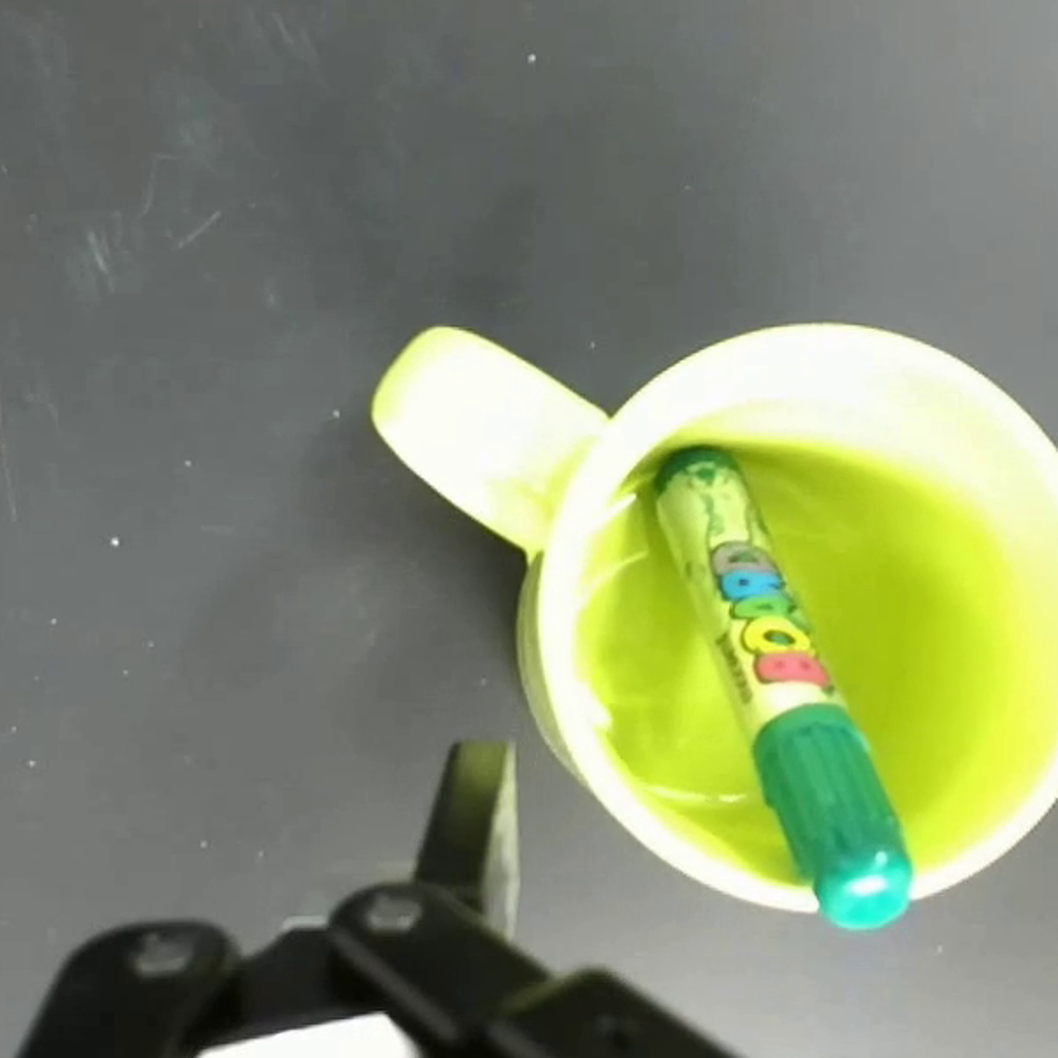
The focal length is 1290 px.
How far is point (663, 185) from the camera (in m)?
0.284
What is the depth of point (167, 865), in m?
0.268
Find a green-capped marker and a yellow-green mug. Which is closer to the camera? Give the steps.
Green-capped marker: at (819, 784), depth ≈ 18.6 cm
Yellow-green mug: at (905, 468), depth ≈ 22.7 cm
Depths: 18.6 < 22.7
Closer: green-capped marker
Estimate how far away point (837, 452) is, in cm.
24.0
